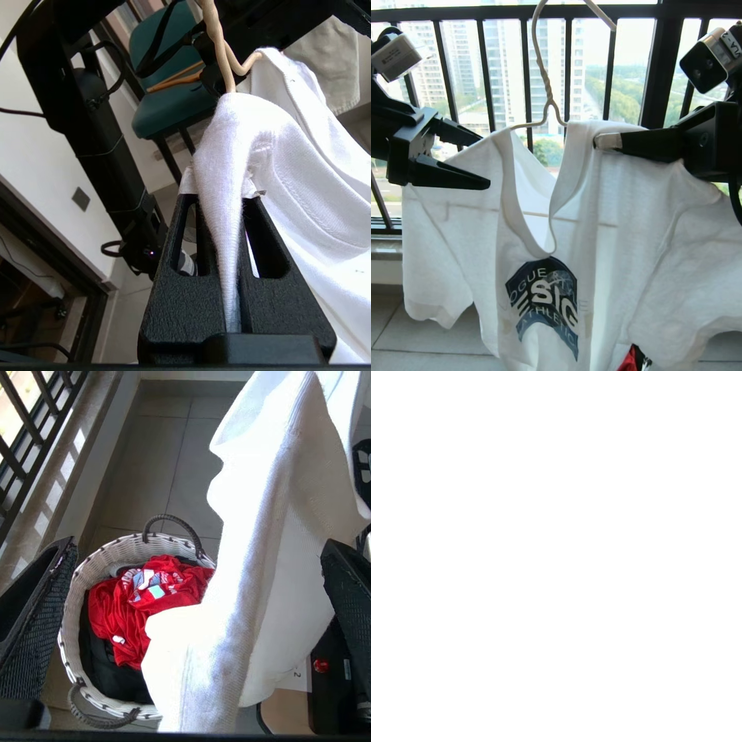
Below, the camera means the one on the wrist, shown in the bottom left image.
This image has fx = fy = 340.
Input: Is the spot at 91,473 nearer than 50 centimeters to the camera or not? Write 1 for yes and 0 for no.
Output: 0
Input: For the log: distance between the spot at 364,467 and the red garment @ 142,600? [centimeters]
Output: They're about 49.5 centimeters apart.
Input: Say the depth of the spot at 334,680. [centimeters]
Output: Roughly 66.0 centimeters.
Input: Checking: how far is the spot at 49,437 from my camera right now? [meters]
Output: 0.944 meters or so.
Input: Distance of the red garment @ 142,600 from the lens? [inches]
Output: Roughly 26.2 inches from the viewpoint.
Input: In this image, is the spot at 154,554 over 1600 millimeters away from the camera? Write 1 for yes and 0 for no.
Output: 0
